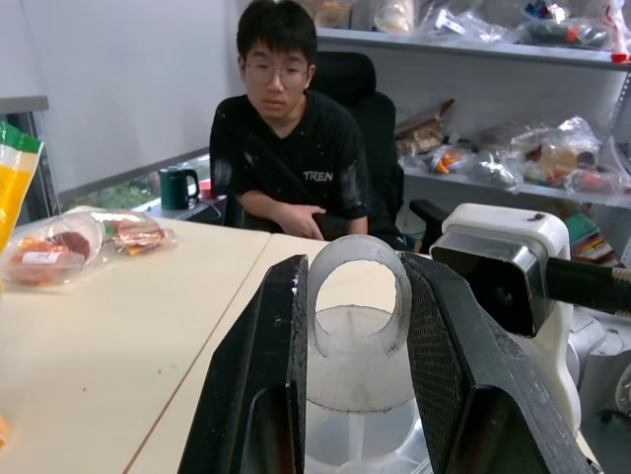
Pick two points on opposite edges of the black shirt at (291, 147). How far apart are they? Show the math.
Real span: about 42.1 cm
Edge pixels: (211, 131), (364, 162)
Span in the image = sqrt((364 - 211)^2 + (162 - 131)^2) = 156 px
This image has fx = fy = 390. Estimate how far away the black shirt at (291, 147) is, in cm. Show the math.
Depth = focal length * real span / span in the image = 390 * 42.1 / 156 = 105.2 cm
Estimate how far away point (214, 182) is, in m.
1.089
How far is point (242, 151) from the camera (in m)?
1.046
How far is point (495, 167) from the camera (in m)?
1.405
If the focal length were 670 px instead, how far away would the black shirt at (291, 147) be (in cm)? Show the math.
Depth = focal length * real span / span in the image = 670 * 42.1 / 156 = 180.8 cm
